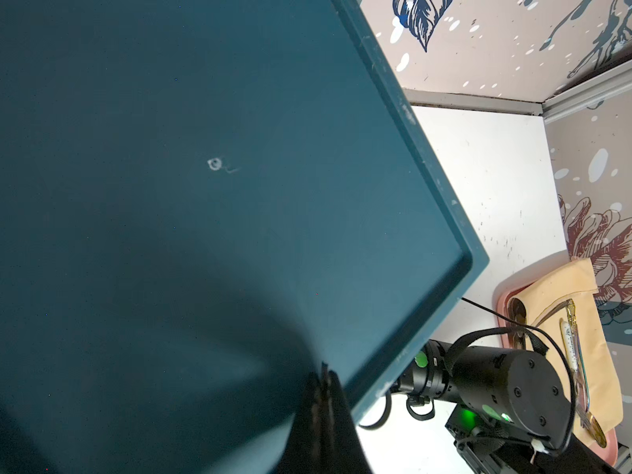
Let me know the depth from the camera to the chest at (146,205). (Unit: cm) Roughly 8.4 centimetres.
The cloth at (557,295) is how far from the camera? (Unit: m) Roughly 0.508 metres from the viewpoint.
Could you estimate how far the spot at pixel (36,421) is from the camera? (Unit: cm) Somewhere near 7.3 centimetres.
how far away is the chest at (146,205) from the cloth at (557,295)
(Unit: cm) roughly 68.0 centimetres
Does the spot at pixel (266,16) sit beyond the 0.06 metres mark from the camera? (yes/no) yes
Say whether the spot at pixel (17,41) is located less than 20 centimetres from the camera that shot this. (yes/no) yes
